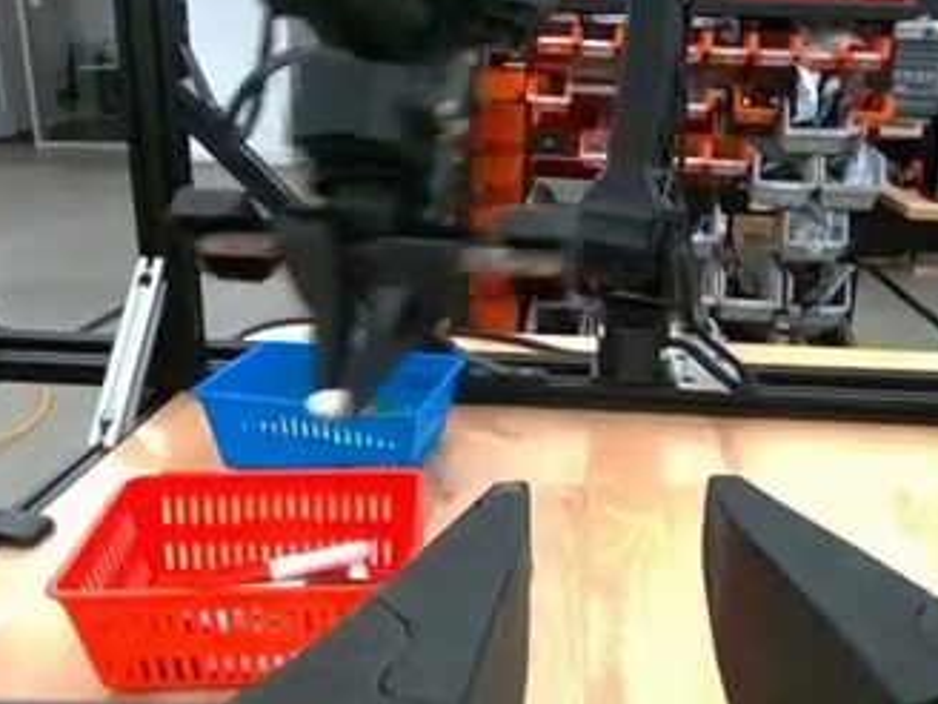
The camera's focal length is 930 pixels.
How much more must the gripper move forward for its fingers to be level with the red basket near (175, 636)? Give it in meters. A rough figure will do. 0.22 m
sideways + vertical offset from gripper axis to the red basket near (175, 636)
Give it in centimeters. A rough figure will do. 15 cm left; 19 cm down
